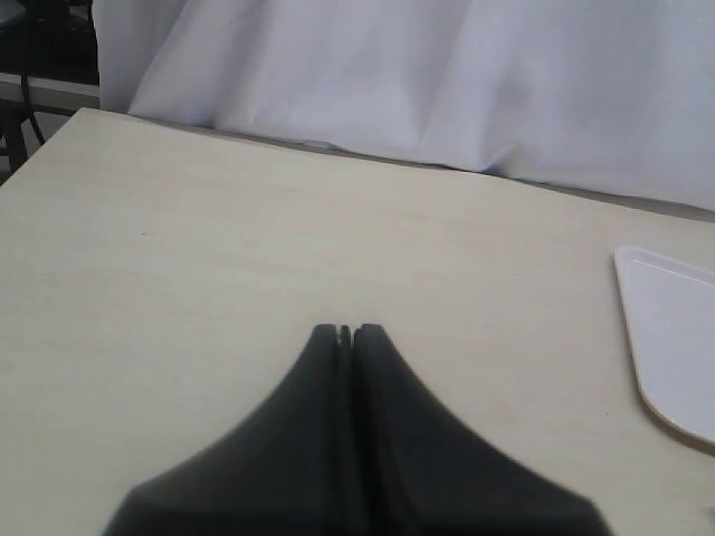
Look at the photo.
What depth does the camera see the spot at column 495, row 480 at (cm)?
6.3 cm

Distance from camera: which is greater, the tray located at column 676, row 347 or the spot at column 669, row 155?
The spot at column 669, row 155

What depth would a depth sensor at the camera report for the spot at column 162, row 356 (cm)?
35.4 cm

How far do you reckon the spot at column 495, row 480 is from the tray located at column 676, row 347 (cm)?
46.5 cm

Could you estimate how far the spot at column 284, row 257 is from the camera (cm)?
47.0 cm

